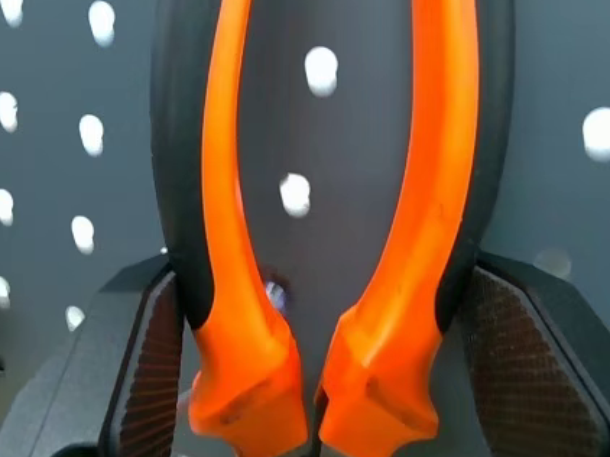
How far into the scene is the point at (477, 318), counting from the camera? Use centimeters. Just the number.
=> 9.0
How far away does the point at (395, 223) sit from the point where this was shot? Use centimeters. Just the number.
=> 8.8
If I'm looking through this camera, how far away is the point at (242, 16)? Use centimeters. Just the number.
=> 7.5
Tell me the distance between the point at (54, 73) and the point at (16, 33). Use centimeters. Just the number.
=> 1.2
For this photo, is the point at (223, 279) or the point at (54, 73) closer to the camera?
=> point at (223, 279)
